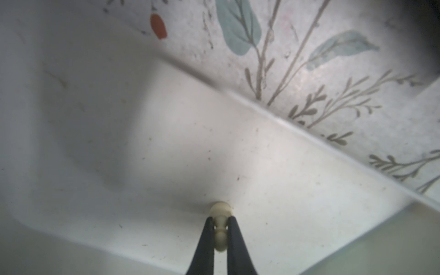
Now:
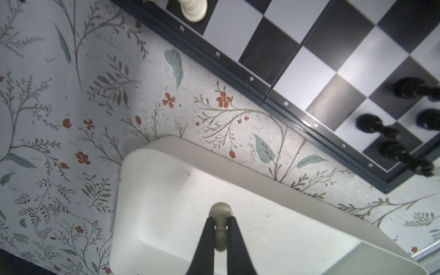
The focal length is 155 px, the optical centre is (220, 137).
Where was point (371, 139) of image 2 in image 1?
out of view
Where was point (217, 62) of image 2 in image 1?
out of view
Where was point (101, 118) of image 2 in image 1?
out of view
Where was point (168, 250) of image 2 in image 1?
[77, 240]
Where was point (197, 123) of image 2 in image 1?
out of view
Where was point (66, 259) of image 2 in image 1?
out of view
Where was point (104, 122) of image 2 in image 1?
out of view
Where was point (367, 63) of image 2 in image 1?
out of view
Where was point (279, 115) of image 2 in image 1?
out of view
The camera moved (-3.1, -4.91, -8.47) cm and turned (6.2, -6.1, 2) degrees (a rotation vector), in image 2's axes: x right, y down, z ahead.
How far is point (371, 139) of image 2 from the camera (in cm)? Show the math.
In image 1: out of view, so can't triangulate
Depth by eye: about 11.1 cm
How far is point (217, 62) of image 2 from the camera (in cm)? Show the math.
In image 1: out of view, so can't triangulate
Depth by eye: about 10.4 cm
